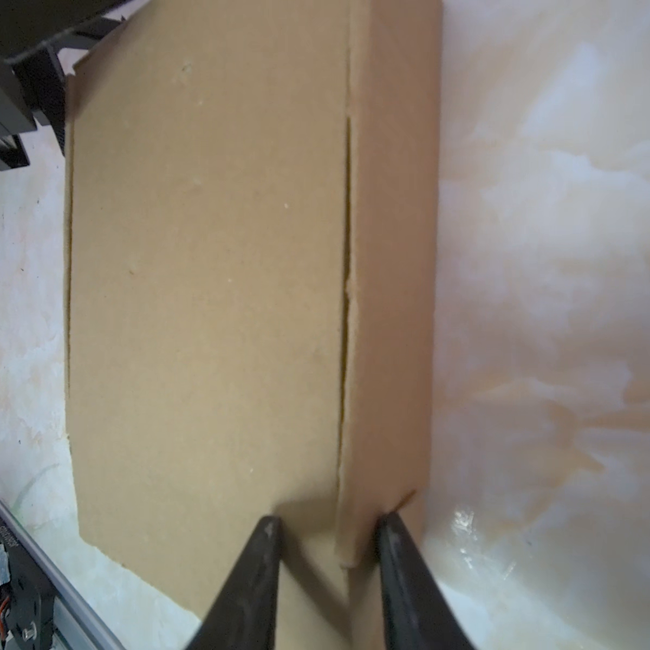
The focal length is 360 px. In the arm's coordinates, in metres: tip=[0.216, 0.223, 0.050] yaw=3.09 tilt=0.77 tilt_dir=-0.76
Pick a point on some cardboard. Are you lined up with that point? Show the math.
Cardboard: at (252, 145)
Going straight down, the gripper lands at: (322, 534)
Offset right in the image ~ -0.018 m
Offset up in the image ~ 0.097 m
Image right, in the arm's axes = (cos(yaw), sin(yaw)) = (cos(3.09), sin(3.09)) = (-0.999, 0.052)
Image up, in the arm's axes = (-sin(yaw), cos(yaw)) = (-0.052, -0.999)
Move = offset right * image right + offset up * image up = -0.018 * (-0.999, 0.052) + 0.097 * (-0.052, -0.999) = (0.013, -0.098) m
Goal = tip + move = (0.216, 0.223) + (0.013, -0.098) = (0.229, 0.125) m
Distance to move = sqrt(0.013**2 + (-0.098)**2) = 0.099 m
Lined up (within 0.02 m)? 0.099 >= 0.02, so no
